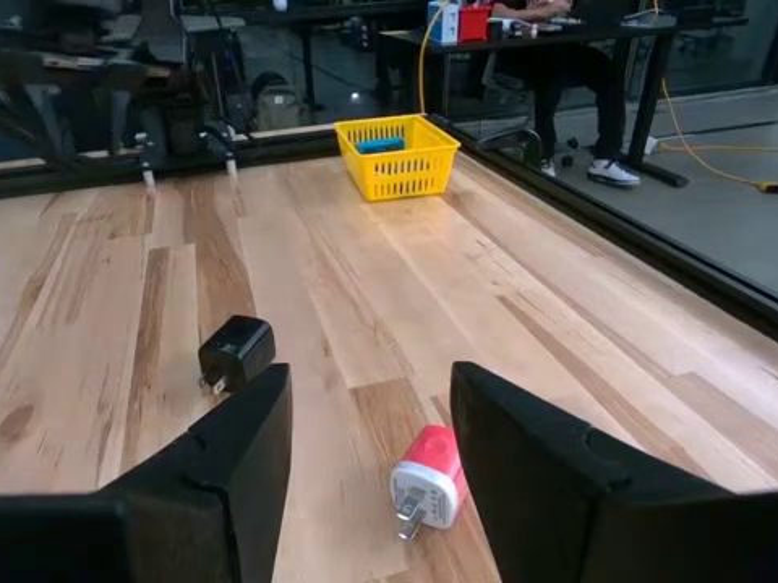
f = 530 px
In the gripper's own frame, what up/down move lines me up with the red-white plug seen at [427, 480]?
down: 9.5 cm
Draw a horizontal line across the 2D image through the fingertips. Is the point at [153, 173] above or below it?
above
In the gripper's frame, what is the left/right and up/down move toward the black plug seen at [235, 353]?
left: 6.5 cm, down: 8.6 cm
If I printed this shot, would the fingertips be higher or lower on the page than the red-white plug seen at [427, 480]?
higher
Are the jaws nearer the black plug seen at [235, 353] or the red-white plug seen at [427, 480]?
red-white plug
